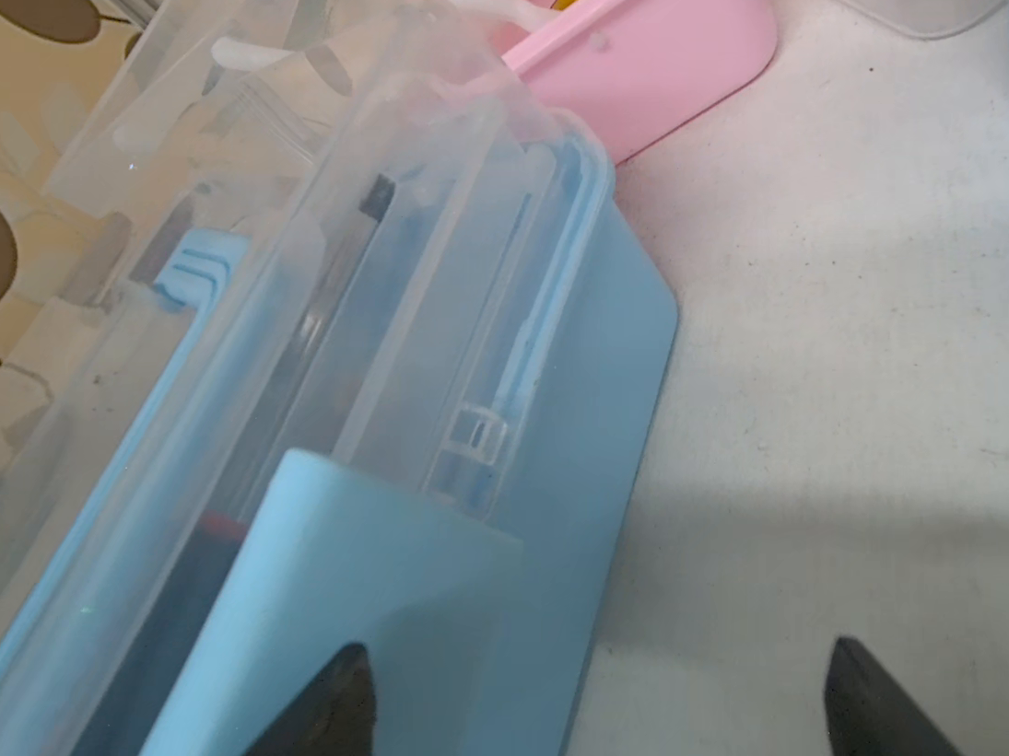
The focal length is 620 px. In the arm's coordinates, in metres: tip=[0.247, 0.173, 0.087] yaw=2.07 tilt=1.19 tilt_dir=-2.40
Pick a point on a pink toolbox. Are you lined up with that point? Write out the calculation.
Pink toolbox: at (682, 18)
Where the gripper would land, going straight down: (746, 746)
Error right in the picture ≈ 0.029 m, after correcting for the viewing angle (in raw pixels, the point is left of the landing spot)
Error up in the picture ≈ 0.213 m
Picture right, in the arm's axes = (cos(yaw), sin(yaw)) = (cos(2.07), sin(2.07)) = (-0.479, 0.878)
Picture up, in the arm's axes = (-sin(yaw), cos(yaw)) = (-0.878, -0.479)
Move = error right × picture right + error up × picture up = 0.029 × (-0.479, 0.878) + 0.213 × (-0.878, -0.479) = (-0.201, -0.077) m
Goal = tip + move = (0.247, 0.173) + (-0.201, -0.077) = (0.046, 0.096) m
Distance to move = √((-0.201)² + (-0.077)²) = 0.215 m
Lined up (within 0.02 m)? 0.215 ≥ 0.02, so no
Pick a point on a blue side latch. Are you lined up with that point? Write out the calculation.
Blue side latch: at (347, 555)
Where the gripper would land, going straight down: (746, 746)
Error right in the picture ≈ -0.024 m
Error up in the picture ≈ 0.015 m
Picture right, in the arm's axes = (cos(yaw), sin(yaw)) = (cos(2.07), sin(2.07)) = (-0.479, 0.878)
Picture up, in the arm's axes = (-sin(yaw), cos(yaw)) = (-0.878, -0.479)
Move = error right × picture right + error up × picture up = -0.024 × (-0.479, 0.878) + 0.015 × (-0.878, -0.479) = (-0.002, -0.028) m
Goal = tip + move = (0.247, 0.173) + (-0.002, -0.028) = (0.245, 0.145) m
Distance to move = √((-0.002)² + (-0.028)²) = 0.028 m
Lined up (within 0.02 m)? 0.028 ≥ 0.02, so no
